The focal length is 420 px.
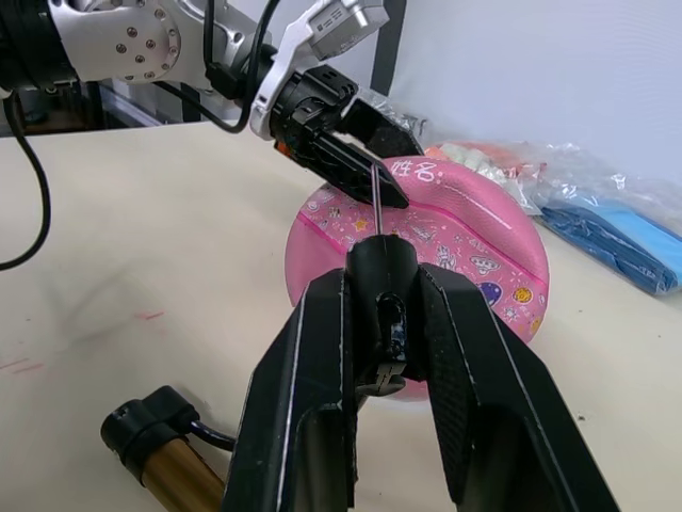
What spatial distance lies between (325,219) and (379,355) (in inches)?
7.66

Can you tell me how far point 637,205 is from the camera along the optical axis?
56.6 centimetres

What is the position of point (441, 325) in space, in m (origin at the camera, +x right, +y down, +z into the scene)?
(0.017, 0.013, 0.073)

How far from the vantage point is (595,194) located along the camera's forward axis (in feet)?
1.85

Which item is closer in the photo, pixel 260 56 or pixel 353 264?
pixel 353 264

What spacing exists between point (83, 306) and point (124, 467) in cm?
15.3

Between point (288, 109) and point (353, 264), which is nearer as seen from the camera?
point (353, 264)

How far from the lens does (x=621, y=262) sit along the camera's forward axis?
507 mm

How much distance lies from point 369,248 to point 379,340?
23 mm

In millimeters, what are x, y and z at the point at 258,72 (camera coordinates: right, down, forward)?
(-55, -115, 263)

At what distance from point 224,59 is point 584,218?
1.601ft

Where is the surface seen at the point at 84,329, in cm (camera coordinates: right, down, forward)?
(-19.3, 5.7, 30.5)

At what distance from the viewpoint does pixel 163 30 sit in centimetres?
25.3

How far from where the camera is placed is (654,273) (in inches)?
18.79

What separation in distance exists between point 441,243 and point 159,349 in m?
0.21

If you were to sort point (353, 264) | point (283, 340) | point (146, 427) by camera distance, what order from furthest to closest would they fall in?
1. point (146, 427)
2. point (353, 264)
3. point (283, 340)

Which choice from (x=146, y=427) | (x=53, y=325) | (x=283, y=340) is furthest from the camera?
(x=53, y=325)

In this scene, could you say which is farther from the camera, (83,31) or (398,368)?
(83,31)

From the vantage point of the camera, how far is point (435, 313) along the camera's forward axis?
0.252 ft

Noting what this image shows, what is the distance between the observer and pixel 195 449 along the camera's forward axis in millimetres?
235

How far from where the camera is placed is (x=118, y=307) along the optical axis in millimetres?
329

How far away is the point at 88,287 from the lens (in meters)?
0.34

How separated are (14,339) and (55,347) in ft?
0.10
